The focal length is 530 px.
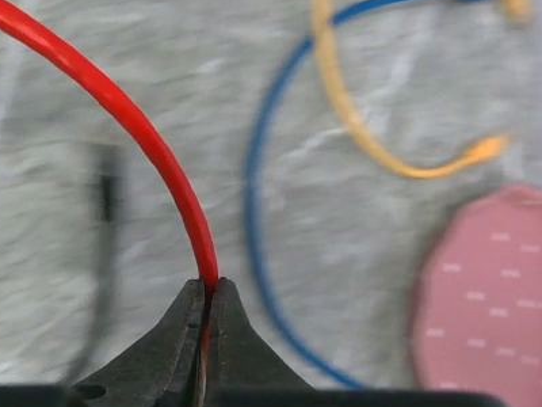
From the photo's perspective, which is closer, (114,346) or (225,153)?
(114,346)

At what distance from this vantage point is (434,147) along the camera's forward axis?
380 mm

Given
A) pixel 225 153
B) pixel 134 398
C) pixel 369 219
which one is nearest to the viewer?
pixel 134 398

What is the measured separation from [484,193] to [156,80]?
0.27 metres

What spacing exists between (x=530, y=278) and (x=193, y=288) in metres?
0.36

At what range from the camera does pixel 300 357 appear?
0.32 metres

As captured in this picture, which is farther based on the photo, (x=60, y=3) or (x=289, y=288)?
(x=289, y=288)

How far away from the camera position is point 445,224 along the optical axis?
0.39 m

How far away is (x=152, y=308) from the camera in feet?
0.89

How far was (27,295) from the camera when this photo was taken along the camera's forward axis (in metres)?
0.24

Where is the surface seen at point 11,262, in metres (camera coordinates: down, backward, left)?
(0.027, -0.234, 0.119)

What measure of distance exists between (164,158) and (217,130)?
6.53 inches

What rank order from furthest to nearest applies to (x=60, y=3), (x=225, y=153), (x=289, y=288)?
(x=289, y=288)
(x=225, y=153)
(x=60, y=3)

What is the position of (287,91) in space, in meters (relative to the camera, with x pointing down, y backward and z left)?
(-0.065, -0.314, -0.009)

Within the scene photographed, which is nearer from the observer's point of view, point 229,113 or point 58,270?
point 58,270

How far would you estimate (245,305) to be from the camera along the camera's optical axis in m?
0.30

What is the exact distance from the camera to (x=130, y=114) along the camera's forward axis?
0.395ft

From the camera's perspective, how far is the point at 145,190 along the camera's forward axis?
0.880ft

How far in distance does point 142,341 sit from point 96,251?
16.9 cm

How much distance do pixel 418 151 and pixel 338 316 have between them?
126 mm

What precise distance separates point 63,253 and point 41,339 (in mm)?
42

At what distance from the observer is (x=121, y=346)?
0.26m

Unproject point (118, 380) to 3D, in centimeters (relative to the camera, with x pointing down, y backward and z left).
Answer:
(2.7, -7.7, 2.3)
